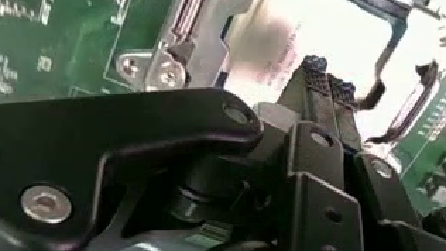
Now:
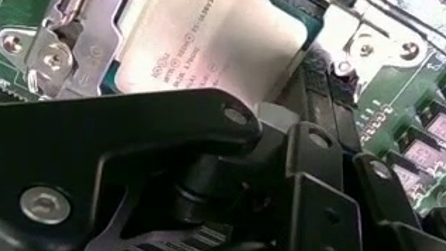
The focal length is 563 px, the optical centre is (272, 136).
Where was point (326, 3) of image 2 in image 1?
[406, 3]
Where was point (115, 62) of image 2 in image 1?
[223, 73]
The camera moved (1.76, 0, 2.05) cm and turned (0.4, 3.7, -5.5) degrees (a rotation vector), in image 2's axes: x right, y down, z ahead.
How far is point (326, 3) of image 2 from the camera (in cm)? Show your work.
Same point in image 1: (406, 3)
Lens distortion: small
Corrected for the turn = (406, 3) rotated by (-0.4, -3.7, 5.5) degrees = (380, 20)
Parallax in x = 380 - 326 = 54 px
Pixels from centre = 380 - 272 = 108 px
Depth = (focal length * move right - pixels from centre * move ahead) / parallax = (563 * 1.76 - 108 * 2.05) / 54 = (990.88 - 221.4) / 54 = 769.48 / 54 = 14.2 cm
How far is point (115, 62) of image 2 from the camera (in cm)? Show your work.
Same point in image 1: (223, 73)
Lens distortion: small
Corrected for the turn = (223, 73) rotated by (-0.4, -3.7, 5.5) degrees = (192, 70)
Parallax in x = 192 - 115 = 77 px
Pixels from centre = 192 - 272 = -80 px
Depth = (focal length * move right - pixels from centre * move ahead) / parallax = (563 * 1.76 - (-80) * 2.05) / 77 = (990.88 - (-164)) / 77 = 1154.88 / 77 = 15.0 cm
